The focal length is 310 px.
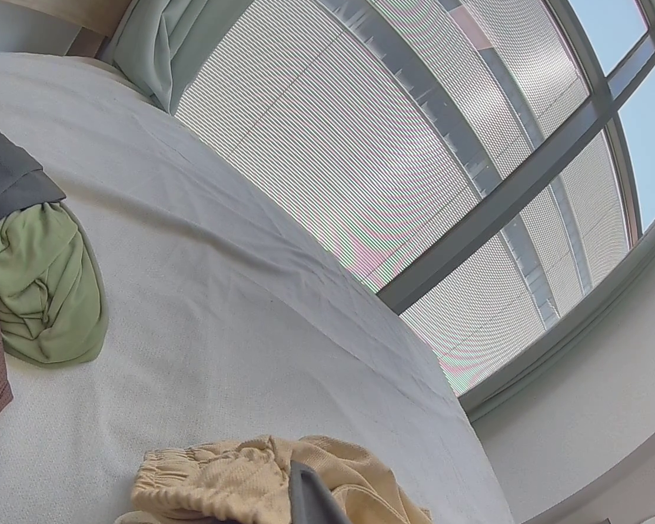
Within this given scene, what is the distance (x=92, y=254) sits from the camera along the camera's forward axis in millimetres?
223

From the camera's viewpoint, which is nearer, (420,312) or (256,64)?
(256,64)

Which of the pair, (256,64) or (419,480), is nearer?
(419,480)

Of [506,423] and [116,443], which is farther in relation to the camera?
[506,423]

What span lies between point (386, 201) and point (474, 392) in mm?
1324

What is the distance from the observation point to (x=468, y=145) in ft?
4.299

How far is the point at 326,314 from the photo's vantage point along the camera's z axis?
657 mm

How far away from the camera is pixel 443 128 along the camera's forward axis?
125.1 centimetres

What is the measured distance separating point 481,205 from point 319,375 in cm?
133.9

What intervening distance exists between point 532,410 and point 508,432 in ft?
0.650

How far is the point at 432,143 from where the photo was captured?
1264 mm

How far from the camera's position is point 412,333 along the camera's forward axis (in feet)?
4.752

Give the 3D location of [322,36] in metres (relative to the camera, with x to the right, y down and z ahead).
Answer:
(0.009, -0.804, 0.978)

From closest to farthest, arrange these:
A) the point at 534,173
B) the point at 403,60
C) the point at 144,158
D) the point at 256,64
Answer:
the point at 144,158 < the point at 256,64 < the point at 403,60 < the point at 534,173

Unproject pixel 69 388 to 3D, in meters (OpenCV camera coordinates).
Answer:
(-0.171, 0.081, 0.147)

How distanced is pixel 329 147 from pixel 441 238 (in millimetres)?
710

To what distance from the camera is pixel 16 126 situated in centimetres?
25.6

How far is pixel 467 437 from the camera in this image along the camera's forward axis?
94.8cm

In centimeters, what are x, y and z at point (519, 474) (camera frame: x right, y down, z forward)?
(117.9, 116.4, 139.0)

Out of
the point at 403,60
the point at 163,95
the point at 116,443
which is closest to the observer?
the point at 116,443

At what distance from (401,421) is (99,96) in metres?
0.971

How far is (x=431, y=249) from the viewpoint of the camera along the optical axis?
4.950 feet

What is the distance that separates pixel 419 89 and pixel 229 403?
1311 mm
